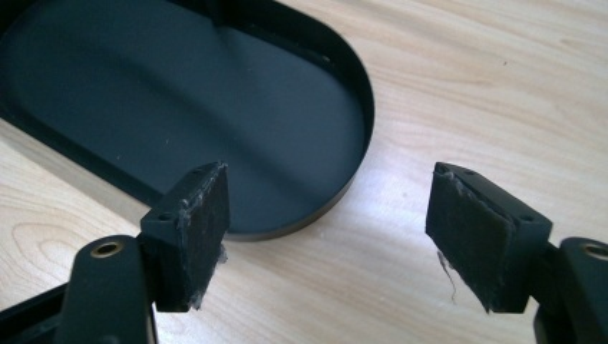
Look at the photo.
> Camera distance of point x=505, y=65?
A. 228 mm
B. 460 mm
A. 228 mm
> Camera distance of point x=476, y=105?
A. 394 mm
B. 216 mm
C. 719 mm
B. 216 mm
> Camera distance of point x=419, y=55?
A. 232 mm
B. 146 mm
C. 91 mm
A. 232 mm
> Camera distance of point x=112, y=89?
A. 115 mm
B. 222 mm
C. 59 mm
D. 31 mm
B. 222 mm
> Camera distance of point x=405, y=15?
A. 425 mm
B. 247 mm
B. 247 mm
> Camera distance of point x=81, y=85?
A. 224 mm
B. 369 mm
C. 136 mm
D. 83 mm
A. 224 mm
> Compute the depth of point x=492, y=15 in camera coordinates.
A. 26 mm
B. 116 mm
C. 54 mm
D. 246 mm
D. 246 mm
